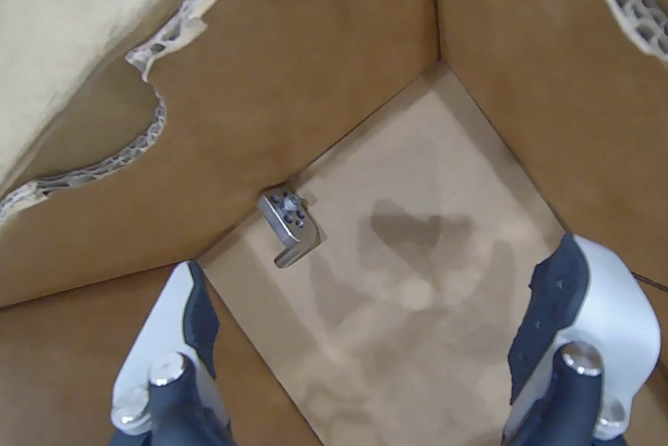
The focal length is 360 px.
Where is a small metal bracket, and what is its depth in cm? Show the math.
Location: (284, 210)
Edge pixels: (278, 186), (299, 257)
Apparent span = √((299 − 278)² + (257 − 186)²) = 74 px
Physical span ≈ 4.7 cm
Depth = focal length × physical span / apparent span = 360 × 4.7 / 74 = 22.9 cm
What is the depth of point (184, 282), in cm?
10.4
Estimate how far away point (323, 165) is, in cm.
23.0
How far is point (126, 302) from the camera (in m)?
0.19
